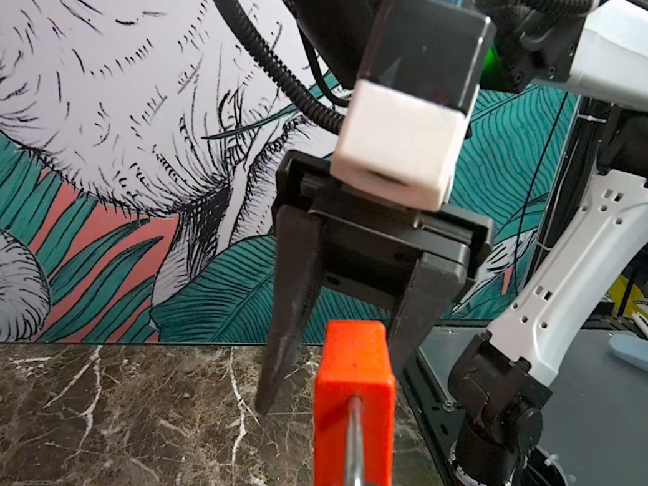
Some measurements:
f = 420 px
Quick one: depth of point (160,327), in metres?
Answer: 0.673
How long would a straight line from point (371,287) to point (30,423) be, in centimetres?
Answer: 44.5
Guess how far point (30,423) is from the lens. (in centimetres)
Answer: 45.9
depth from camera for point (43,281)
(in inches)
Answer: 24.6
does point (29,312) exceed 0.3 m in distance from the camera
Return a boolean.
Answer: true
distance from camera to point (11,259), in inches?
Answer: 23.9
